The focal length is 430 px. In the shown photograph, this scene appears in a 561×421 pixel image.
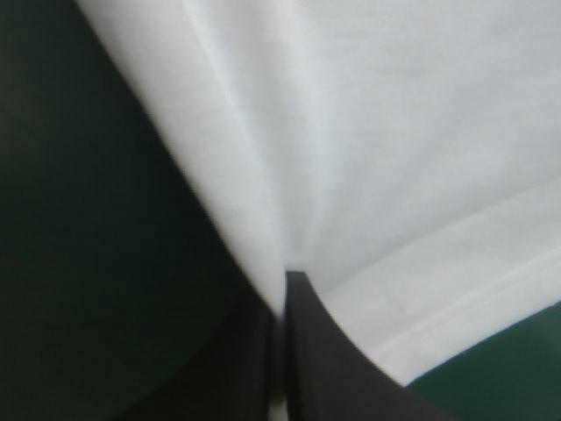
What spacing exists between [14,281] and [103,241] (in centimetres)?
2.4

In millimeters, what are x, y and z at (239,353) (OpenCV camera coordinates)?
(-7, 29, 77)

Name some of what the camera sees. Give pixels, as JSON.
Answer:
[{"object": "T-shirt", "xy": [377, 132]}]

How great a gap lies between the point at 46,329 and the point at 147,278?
0.030 m

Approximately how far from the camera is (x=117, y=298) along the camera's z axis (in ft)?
0.393

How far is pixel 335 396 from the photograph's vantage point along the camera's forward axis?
0.064 m

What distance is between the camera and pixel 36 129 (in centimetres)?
9.5

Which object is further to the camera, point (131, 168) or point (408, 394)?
point (131, 168)

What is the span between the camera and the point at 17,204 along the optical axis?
0.333 ft

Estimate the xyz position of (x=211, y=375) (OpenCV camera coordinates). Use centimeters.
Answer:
(-1.0, 3.0, 7.0)

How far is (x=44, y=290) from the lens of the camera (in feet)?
0.371

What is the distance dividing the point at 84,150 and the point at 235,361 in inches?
2.34

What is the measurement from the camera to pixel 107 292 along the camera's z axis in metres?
0.118

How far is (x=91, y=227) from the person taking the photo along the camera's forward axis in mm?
109

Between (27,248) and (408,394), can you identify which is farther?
(27,248)

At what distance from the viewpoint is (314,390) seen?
0.215ft

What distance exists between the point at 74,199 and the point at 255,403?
0.068 metres

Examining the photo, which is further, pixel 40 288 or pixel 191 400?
pixel 40 288
